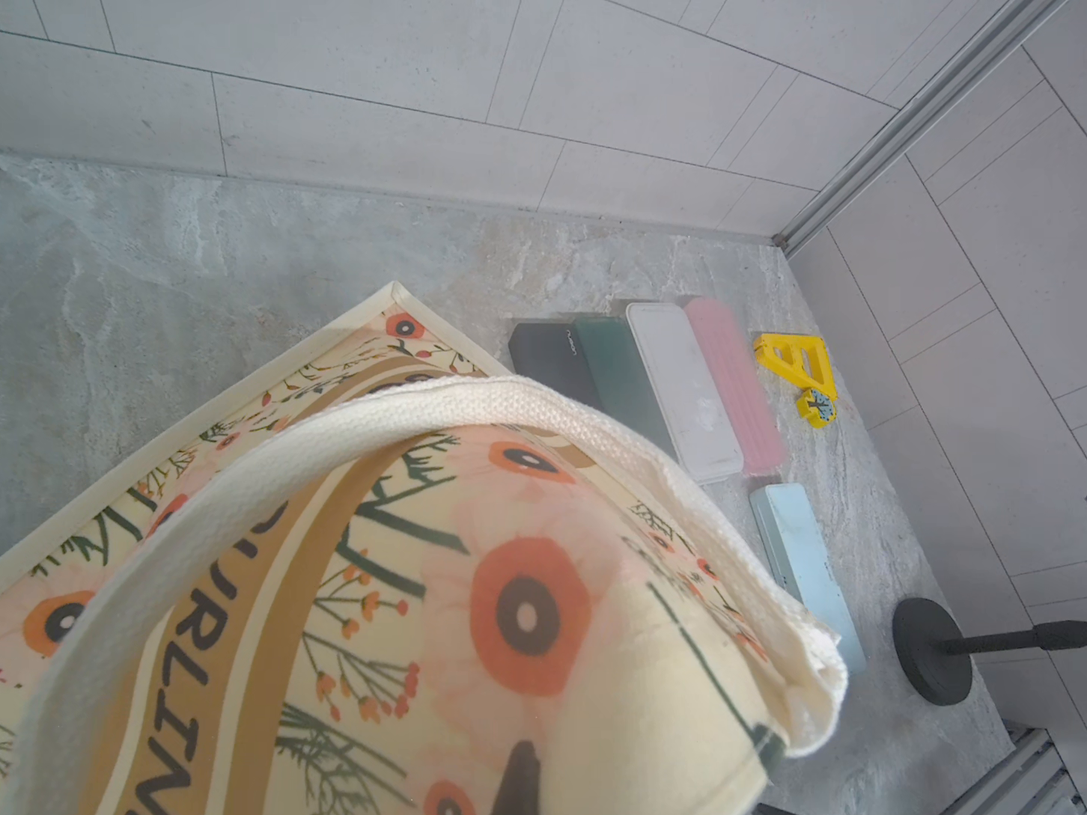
distance camera the white case at 672,357
Answer in mm.
561
Between the pink case at 712,319 and the pale blue case at 797,556, what's the distance? Answer in mm.
281
Can u tell how long the white case at 672,357 is
Answer in mm.
204
